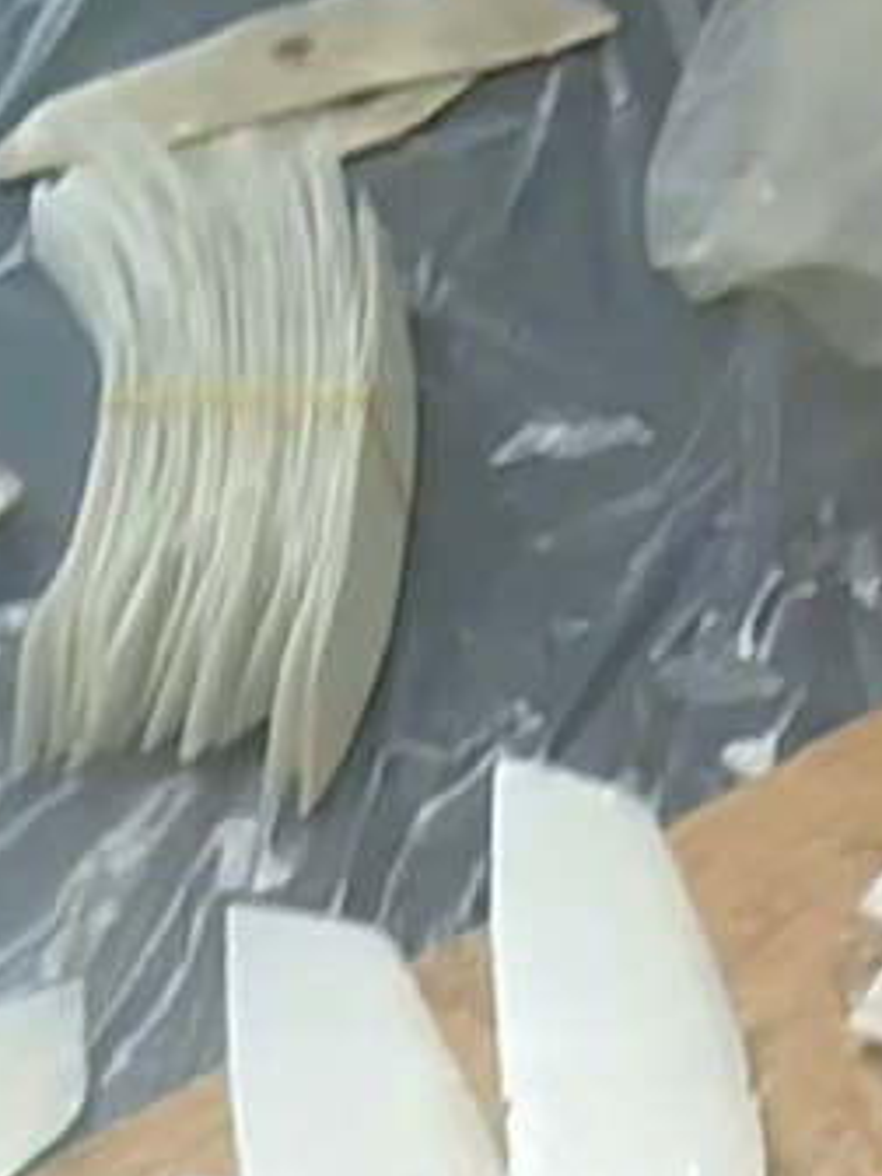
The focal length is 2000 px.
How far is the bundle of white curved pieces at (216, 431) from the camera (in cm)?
46.1
